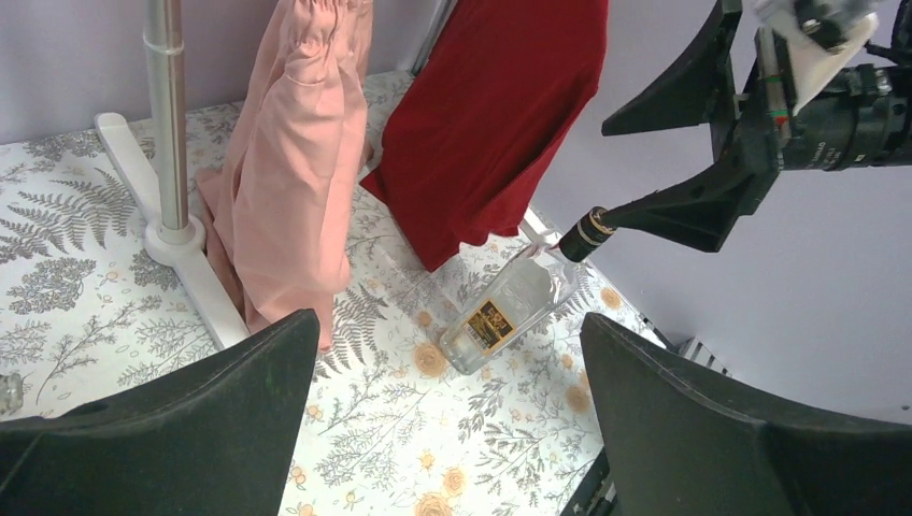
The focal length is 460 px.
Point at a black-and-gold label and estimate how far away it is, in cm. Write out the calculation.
Position in the image: (488, 328)
Opposite edges: (475, 313), (501, 342)
Apparent size = sqrt((501 - 475)^2 + (342 - 313)^2) = 39 px
Physical size ≈ 4.2 cm
Depth = focal length * physical size / apparent size = 460 * 4.2 / 39 = 49.5 cm
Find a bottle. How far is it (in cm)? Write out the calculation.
Position in the image: (537, 282)
Opposite edges: (508, 261), (549, 313)
Apparent size = sqrt((549 - 508)^2 + (313 - 261)^2) = 66 px
Physical size ≈ 6.7 cm
Depth = focal length * physical size / apparent size = 460 * 6.7 / 66 = 46.7 cm
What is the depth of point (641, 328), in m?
0.783
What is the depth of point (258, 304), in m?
0.387
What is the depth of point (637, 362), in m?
0.104
